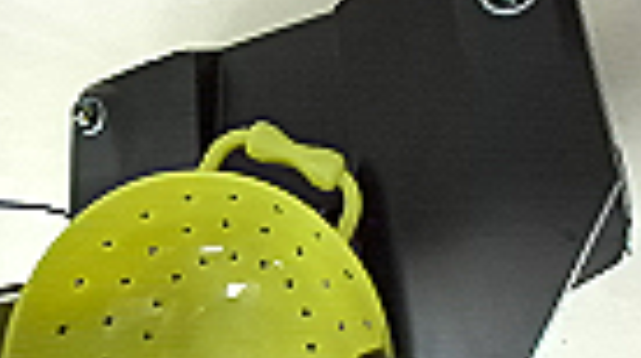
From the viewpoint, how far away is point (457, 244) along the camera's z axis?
1.212 feet

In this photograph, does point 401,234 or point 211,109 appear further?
point 211,109

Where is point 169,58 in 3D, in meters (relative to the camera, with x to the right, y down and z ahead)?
(-0.194, -0.156, 0.546)

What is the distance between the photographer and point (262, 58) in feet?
1.788

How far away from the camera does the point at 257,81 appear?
1.768 ft

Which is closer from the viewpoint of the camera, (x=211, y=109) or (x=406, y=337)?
(x=406, y=337)

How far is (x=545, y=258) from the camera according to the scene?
34.3cm

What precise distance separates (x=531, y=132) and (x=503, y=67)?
0.215ft

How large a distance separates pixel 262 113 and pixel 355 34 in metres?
0.154

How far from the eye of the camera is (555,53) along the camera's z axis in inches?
14.44

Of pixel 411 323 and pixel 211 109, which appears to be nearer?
pixel 411 323

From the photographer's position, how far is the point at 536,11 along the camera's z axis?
14.80 inches

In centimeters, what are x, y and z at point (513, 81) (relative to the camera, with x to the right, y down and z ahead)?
(17.3, -8.8, 37.7)

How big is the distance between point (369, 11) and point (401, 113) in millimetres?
116

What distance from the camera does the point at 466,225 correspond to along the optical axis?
370 mm

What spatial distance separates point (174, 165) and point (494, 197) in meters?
0.363

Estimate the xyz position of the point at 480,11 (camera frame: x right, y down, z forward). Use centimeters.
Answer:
(15.0, -15.7, 39.3)

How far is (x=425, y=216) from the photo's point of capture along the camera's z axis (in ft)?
1.254

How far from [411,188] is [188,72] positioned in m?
0.324

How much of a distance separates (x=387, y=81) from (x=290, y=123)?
136 millimetres

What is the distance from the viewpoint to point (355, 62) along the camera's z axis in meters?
0.433
